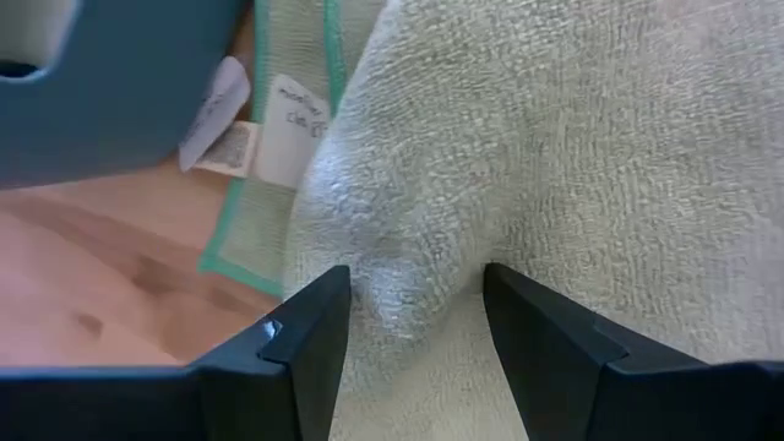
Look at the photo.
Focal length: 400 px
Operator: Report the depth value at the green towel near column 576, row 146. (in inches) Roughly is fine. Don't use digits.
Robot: Four inches.
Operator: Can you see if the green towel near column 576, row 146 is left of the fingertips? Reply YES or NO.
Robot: NO.
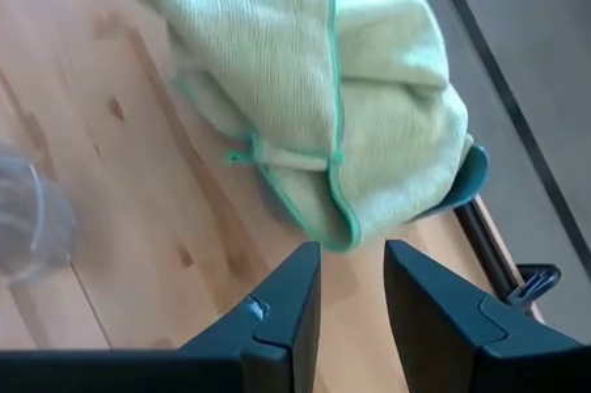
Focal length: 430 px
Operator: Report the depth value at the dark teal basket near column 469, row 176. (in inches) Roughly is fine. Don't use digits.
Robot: Fourteen inches.
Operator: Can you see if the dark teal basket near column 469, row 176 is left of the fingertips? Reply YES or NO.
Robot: NO.
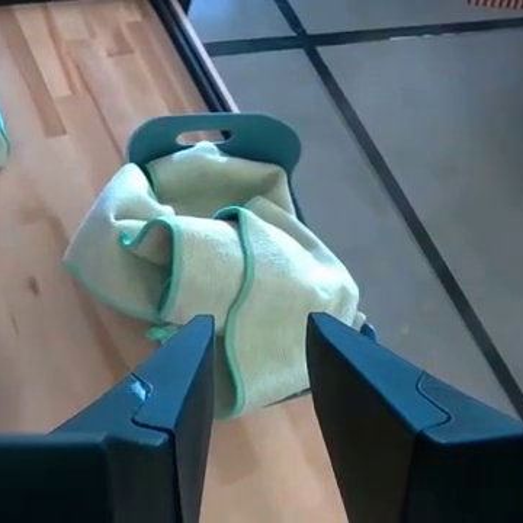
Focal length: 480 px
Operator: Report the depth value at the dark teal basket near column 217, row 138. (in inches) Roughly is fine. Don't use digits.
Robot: Twenty inches.
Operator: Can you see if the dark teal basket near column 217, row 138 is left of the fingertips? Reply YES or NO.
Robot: YES.
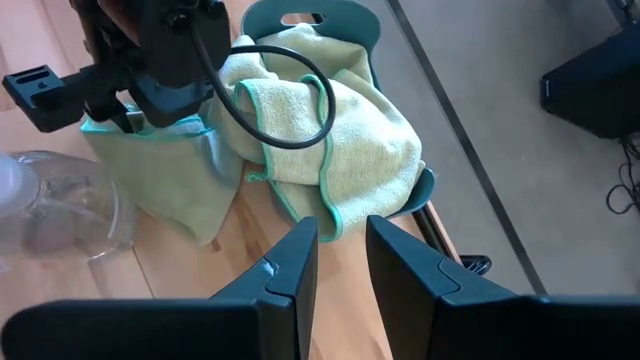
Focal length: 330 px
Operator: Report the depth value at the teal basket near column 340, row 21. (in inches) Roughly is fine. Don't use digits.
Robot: Seventeen inches.
